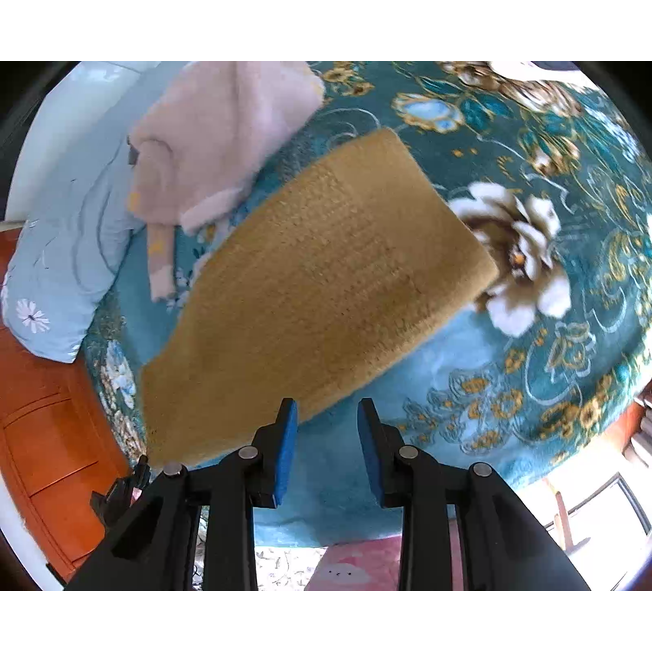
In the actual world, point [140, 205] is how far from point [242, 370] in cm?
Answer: Estimated: 35 centimeters.
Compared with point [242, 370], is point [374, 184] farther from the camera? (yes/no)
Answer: no
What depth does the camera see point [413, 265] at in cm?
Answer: That's 20 centimeters.
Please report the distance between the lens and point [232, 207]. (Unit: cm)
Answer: Point [232, 207] sits about 28 centimeters away.
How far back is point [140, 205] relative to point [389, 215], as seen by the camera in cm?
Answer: Looks like 10 centimeters.
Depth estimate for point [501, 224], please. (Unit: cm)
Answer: It's 18 centimeters away.
